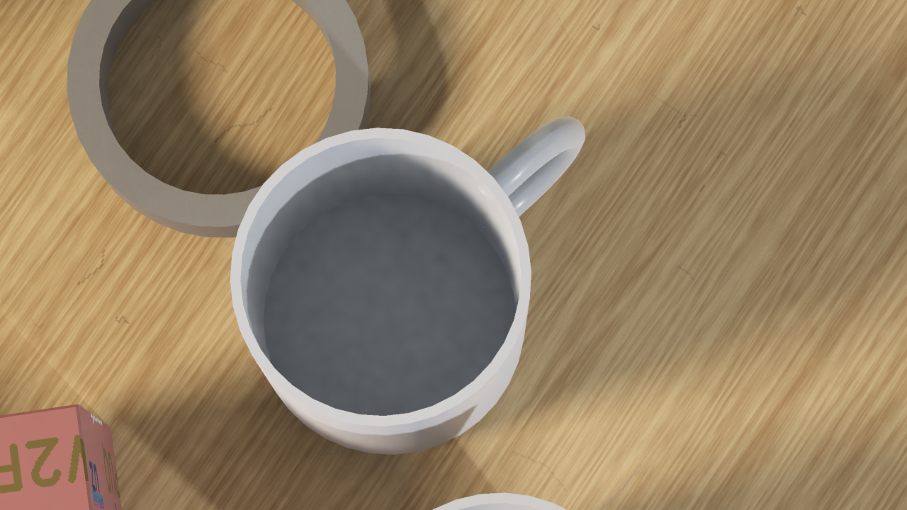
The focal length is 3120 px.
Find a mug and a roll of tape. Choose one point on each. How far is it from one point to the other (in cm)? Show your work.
Mug: pixel (392, 281), depth ≈ 101.1 cm
Roll of tape: pixel (147, 189), depth ≈ 99.6 cm
Offset in the image plane ≈ 8.3 cm
Depth offset = 101.1 − 99.6 = 1.5 cm
Total distance = √(offset in the image plane² + depth offset²) = √(8.3² + 1.5²) = 8.4 cm
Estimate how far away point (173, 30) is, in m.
1.027
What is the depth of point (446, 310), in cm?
101.0
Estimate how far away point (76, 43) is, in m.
1.002
